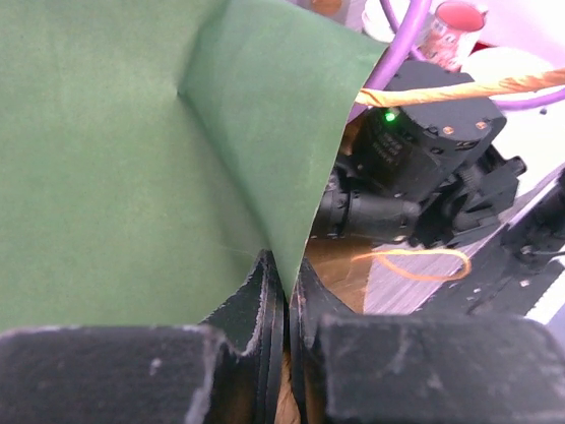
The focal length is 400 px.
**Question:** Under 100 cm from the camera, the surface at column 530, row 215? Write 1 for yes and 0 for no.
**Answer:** 1

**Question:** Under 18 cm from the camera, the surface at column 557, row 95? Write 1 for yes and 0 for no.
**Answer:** 0

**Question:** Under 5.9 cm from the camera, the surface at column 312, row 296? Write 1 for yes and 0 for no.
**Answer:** 0

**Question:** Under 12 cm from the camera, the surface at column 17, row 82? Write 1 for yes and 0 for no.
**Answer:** 0

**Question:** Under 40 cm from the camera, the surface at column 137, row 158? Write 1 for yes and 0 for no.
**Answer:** 1

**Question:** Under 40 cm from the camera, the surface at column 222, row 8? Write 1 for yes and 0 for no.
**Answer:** 1

